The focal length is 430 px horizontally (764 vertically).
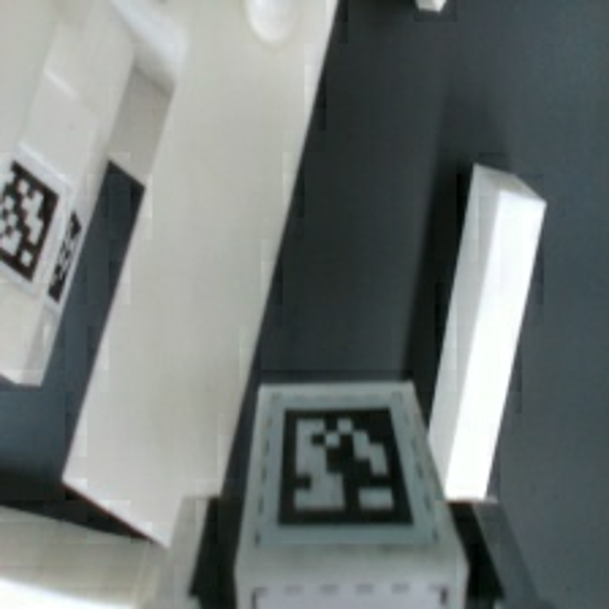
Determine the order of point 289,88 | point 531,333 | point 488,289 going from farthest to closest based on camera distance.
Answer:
point 531,333, point 488,289, point 289,88

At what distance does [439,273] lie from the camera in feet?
0.719

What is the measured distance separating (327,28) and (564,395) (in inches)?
7.73

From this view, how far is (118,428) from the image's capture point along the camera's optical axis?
0.357 feet

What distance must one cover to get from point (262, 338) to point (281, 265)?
1.01 inches

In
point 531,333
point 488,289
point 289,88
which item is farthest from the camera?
point 531,333

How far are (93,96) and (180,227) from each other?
7.9 cm

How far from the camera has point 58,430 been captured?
0.772 ft

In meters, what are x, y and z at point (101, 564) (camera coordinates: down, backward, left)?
(0.082, -0.239, 0.114)

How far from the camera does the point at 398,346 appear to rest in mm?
228

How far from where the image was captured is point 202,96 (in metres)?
0.109

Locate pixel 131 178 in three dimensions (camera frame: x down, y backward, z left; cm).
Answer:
(-3.3, -20.7, 8.5)

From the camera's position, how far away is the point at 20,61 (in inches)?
4.75

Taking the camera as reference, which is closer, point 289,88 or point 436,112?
point 289,88

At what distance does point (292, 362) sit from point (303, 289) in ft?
0.081

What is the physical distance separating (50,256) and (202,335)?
0.085 meters

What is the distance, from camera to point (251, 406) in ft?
0.773

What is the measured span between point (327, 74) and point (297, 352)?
0.081 metres

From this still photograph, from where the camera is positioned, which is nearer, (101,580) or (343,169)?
(343,169)

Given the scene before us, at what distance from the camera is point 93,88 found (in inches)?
6.42

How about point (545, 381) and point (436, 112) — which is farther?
point (545, 381)

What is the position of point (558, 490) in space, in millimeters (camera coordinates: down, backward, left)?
(61, -246, -143)

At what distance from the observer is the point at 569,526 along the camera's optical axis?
25.1cm
